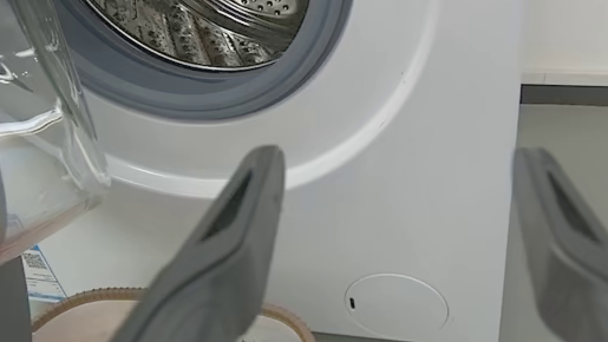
How far off is the spot at (x=594, y=12) from whoever took this picture? Answer in a sentence.
The distance between the lens and the spot at (x=594, y=12) is 959 mm.
Estimate the camera's range to the spot at (x=344, y=144). Answer in a sentence.
The estimated depth of the spot at (x=344, y=144) from the camera is 541 mm.
Let me know the depth of the spot at (x=324, y=57). Answer in a sentence.
The spot at (x=324, y=57) sits 501 mm from the camera.
I'd like to know the distance between the spot at (x=372, y=159) and the spot at (x=344, y=144). Answer in a sentence.
Going straight from the spot at (x=372, y=159) to the spot at (x=344, y=144) covers 32 mm.
How far back from the lens is the spot at (x=96, y=59)? Answer in a sentence.
The spot at (x=96, y=59) is at a depth of 586 mm.
